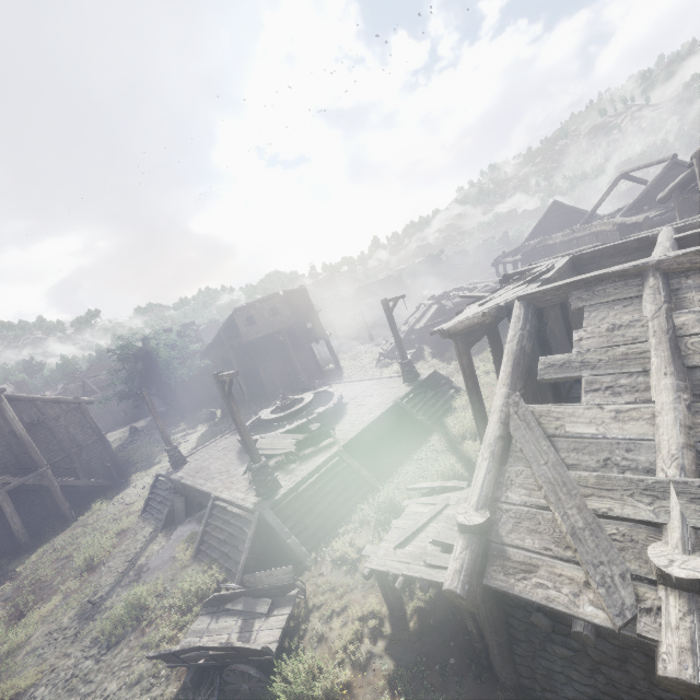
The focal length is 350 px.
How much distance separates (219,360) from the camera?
3678 centimetres

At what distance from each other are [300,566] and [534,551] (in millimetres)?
7944

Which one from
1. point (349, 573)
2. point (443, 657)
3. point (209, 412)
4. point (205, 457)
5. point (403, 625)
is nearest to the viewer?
point (443, 657)

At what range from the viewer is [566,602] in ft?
14.4

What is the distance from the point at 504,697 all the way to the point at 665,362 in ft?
20.2

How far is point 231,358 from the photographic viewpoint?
3444 centimetres

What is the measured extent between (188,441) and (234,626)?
80.4 ft

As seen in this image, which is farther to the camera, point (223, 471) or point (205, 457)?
point (205, 457)

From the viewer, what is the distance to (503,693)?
19.7 feet

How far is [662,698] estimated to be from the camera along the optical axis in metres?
4.46

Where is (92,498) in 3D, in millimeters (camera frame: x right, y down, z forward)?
(-18525, 10659, 25172)

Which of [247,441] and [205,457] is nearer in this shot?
[247,441]

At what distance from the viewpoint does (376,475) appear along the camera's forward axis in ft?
46.9

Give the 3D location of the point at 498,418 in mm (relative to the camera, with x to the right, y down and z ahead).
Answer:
(2848, 1314, 6727)

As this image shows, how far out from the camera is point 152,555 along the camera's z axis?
14.7m

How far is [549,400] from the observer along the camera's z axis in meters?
8.38

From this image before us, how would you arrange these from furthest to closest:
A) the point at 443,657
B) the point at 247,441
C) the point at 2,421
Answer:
the point at 2,421 → the point at 247,441 → the point at 443,657

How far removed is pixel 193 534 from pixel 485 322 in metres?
14.2

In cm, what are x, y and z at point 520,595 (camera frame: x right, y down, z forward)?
(230, 332, 474)

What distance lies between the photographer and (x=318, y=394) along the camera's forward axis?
22.0m

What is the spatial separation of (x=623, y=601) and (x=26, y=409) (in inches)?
1266

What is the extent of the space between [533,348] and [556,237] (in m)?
30.1

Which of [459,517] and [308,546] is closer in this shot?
[459,517]
